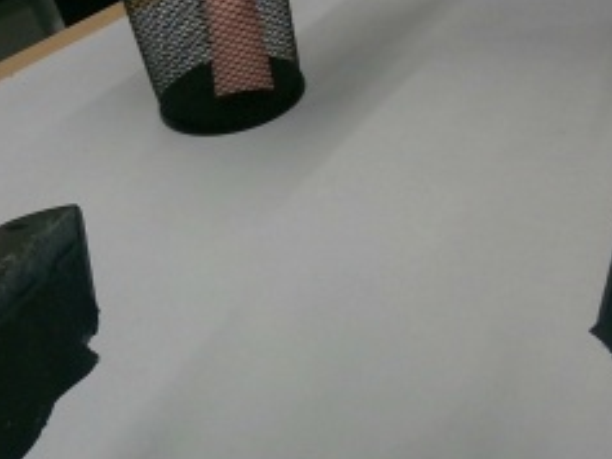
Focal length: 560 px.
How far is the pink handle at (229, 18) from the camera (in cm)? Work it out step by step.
Actual size ≈ 2.3 cm
Endpoints: (208, 22), (257, 15)
Size in the image = √((257 - 208)² + (22 - 15)²) = 49 px
Distance = focal length × actual size / size in the image = 560 × 2.3 / 49 = 26.3 cm
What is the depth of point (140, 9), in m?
0.26
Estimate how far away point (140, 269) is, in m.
0.22
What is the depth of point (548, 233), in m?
0.20
